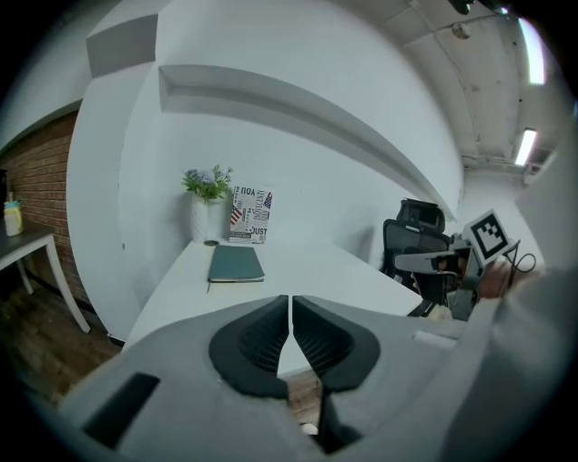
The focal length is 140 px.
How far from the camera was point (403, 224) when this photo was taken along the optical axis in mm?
764

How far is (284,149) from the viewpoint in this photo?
2.067ft

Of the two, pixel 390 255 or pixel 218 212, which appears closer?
pixel 218 212

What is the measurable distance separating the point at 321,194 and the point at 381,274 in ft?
1.714

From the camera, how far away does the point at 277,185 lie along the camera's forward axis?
2.194 feet

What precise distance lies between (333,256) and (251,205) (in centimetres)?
46.2

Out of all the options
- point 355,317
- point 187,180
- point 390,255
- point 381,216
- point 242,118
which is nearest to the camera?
point 355,317

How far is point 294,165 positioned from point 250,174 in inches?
8.99

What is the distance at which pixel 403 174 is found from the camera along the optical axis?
39.89 inches

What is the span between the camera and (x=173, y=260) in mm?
577

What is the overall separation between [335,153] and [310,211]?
0.383 m

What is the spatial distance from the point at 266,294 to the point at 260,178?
1.706 ft

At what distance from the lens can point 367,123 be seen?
1.864 ft

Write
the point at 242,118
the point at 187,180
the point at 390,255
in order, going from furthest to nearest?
1. the point at 390,255
2. the point at 242,118
3. the point at 187,180

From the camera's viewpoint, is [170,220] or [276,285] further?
[170,220]

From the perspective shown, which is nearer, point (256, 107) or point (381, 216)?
point (256, 107)

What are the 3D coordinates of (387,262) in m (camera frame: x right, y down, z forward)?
(0.787, 0.253, 0.952)

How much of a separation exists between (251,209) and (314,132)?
0.543m

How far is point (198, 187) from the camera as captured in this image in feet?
1.420

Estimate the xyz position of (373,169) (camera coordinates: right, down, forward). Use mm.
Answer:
(618, -450, 863)

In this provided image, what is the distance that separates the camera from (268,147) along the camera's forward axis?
601mm

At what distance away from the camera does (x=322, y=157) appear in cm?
71.0

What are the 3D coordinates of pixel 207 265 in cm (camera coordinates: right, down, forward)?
(-25.3, 10.7, 38.9)
